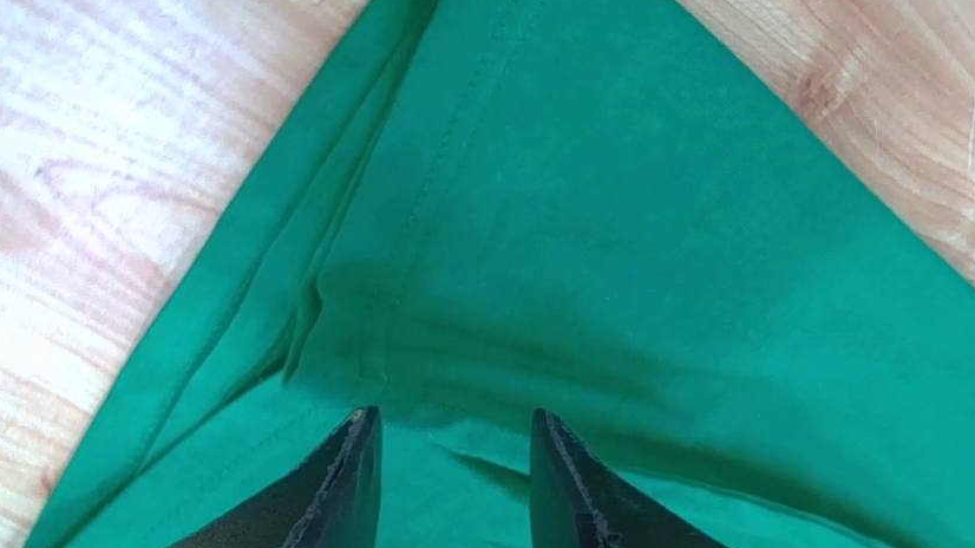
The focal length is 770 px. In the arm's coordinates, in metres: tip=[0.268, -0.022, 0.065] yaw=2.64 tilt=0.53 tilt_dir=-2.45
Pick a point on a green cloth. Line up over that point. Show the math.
Green cloth: pixel (545, 223)
Where the gripper would land: (411, 321)
Error right in the picture ≈ 0.035 m
Error up in the picture ≈ 0.025 m
Picture right, in the arm's axes = (cos(yaw), sin(yaw)) = (cos(2.64), sin(2.64)) = (-0.877, 0.481)
Picture up, in the arm's axes = (-sin(yaw), cos(yaw)) = (-0.481, -0.877)
Move = error right × picture right + error up × picture up = 0.035 × (-0.877, 0.481) + 0.025 × (-0.481, -0.877) = (-0.043, -0.005) m
Goal = tip + move = (0.268, -0.022) + (-0.043, -0.005) = (0.225, -0.027) m
Distance to move = √((-0.043)² + (-0.005)²) = 0.043 m
Already lined up (within 0.02 m)? 0.043 ≥ 0.02, so no
